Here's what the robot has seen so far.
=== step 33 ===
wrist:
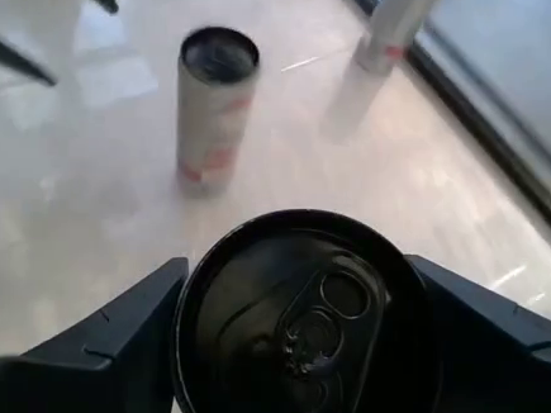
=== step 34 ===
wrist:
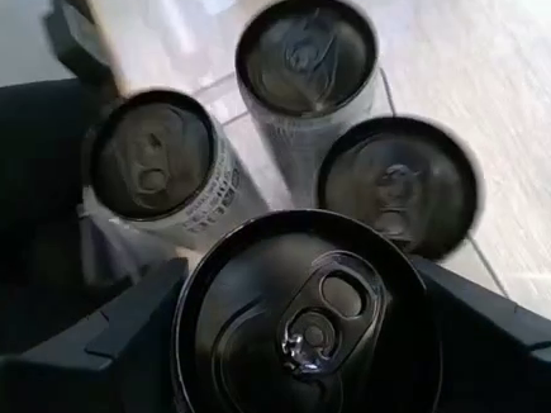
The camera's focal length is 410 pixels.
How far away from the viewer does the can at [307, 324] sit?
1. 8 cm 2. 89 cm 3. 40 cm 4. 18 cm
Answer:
1
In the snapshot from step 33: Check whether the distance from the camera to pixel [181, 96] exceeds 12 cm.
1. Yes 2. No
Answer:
1
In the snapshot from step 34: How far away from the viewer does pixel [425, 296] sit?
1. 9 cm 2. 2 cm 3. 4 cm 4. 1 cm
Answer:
1
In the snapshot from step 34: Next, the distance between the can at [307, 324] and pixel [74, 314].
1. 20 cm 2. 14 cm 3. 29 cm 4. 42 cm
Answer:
4
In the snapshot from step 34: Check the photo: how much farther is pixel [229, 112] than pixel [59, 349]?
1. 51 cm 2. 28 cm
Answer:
2
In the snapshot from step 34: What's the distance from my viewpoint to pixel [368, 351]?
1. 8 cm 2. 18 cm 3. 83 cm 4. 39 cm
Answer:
1
